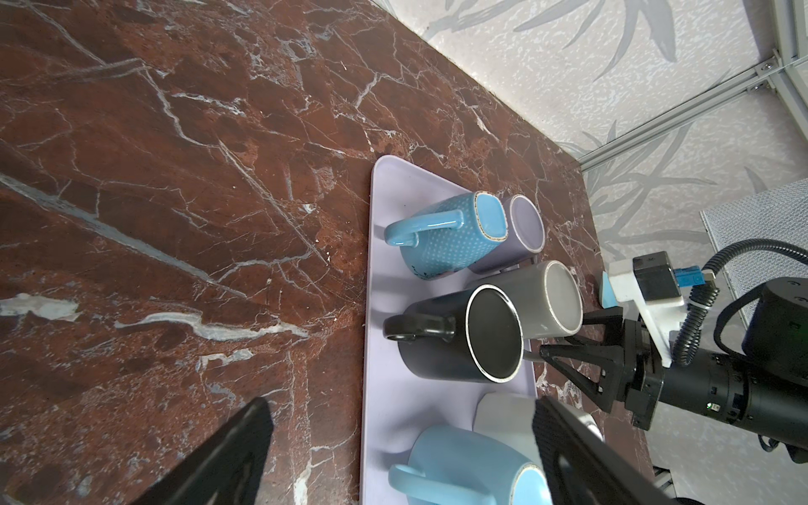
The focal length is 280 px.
### Estimate depth: the lilac mug at (523,244). Measure in cm.
Around 34.2 cm.

### fingertips—the black mug at (455,333) distance? Measure in cm.
Around 14.9 cm.

### Which way is the lilac mug at (523,244), left or right of the gripper jaws?
Right.

